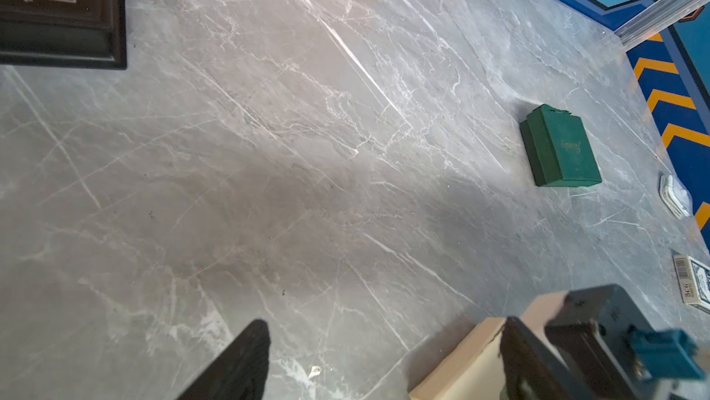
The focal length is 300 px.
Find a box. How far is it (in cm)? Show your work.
Location: (563, 164)
Edges: (545, 104), (570, 186)
Span in the image = √((570 − 545)² + (186 − 104)²) = 86 px
Physical span ≈ 9.7 cm
Depth = focal length × physical span / span in the image = 300 × 9.7 / 86 = 33.8 cm
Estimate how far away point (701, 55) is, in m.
0.626
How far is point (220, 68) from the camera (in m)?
0.232
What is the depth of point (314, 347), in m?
0.200
